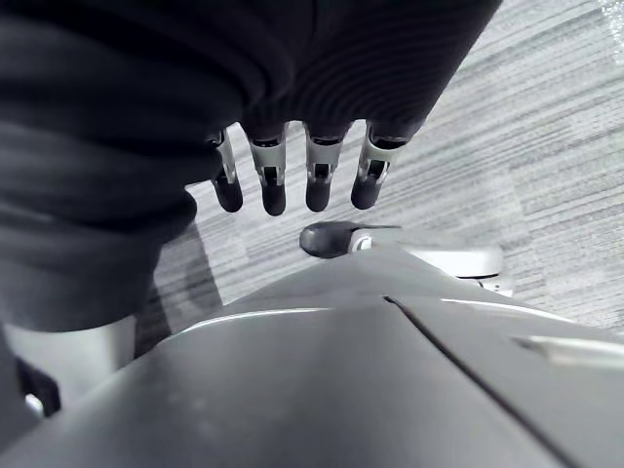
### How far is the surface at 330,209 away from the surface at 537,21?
The actual distance between the surface at 330,209 and the surface at 537,21 is close to 41 cm.

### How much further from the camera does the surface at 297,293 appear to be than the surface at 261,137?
The surface at 297,293 is more remote from the camera than the surface at 261,137 by 3 cm.

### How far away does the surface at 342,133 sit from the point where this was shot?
The distance between the lens and the surface at 342,133 is 10 cm.

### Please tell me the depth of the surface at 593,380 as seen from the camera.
Relative to the camera, the surface at 593,380 sits at a depth of 8 cm.

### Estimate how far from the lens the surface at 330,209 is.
In this image, the depth of the surface at 330,209 is roughly 52 cm.

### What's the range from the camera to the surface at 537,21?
The camera sees the surface at 537,21 at a depth of 41 cm.

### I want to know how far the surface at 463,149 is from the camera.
Looking through the camera, the surface at 463,149 is about 45 cm away.

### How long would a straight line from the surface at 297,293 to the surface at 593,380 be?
Straight-line distance, the surface at 297,293 to the surface at 593,380: 10 cm.

